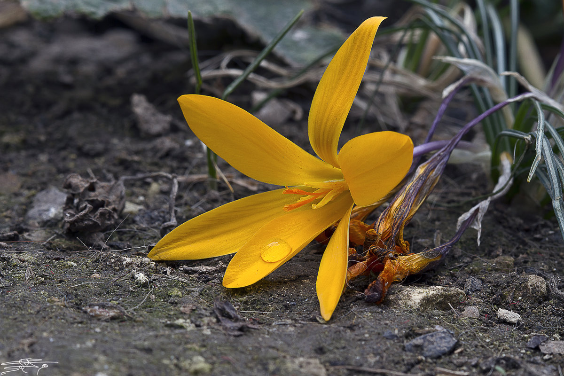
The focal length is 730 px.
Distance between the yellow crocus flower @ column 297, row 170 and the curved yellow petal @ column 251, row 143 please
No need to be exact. 13 millimetres
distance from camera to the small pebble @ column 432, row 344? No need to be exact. 141 millimetres
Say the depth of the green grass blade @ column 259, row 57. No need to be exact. 181 millimetres
